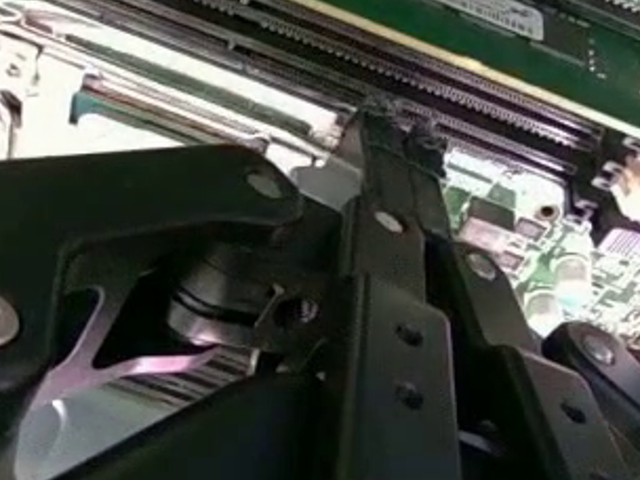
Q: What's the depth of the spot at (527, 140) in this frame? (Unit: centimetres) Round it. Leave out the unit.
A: 16
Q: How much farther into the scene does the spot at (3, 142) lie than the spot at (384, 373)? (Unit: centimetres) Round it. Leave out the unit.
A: 10
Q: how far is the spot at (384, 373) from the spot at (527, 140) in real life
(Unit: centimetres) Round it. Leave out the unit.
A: 9
